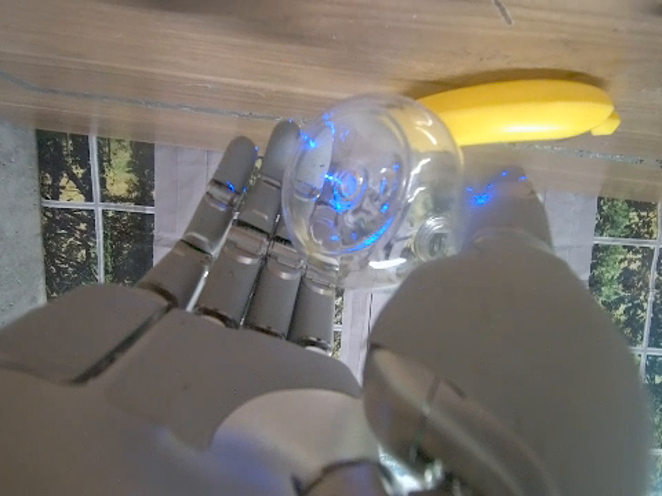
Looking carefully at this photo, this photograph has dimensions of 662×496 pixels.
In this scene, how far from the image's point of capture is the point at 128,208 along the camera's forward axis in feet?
1.899

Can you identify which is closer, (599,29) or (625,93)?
(599,29)

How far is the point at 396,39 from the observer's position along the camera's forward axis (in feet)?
0.565

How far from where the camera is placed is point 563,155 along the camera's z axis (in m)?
0.364

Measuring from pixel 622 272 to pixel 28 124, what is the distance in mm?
1145

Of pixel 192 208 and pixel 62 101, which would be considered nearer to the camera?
pixel 62 101

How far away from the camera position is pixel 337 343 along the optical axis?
627 mm

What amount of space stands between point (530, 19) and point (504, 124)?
0.208 ft

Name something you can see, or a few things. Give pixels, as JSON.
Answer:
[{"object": "clear spray bottle", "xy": [373, 193]}]

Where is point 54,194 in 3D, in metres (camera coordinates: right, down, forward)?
(-0.541, -0.096, 0.566)

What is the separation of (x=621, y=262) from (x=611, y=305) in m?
0.080

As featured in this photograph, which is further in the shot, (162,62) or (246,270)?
(162,62)

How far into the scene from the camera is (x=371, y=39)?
17.4 cm

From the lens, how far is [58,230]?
1.889 ft

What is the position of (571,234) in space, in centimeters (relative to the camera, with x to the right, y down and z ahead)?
(46.5, -2.2, 63.9)

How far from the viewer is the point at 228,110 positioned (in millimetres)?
324

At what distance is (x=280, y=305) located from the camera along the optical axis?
0.108m

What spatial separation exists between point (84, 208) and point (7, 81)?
327 mm
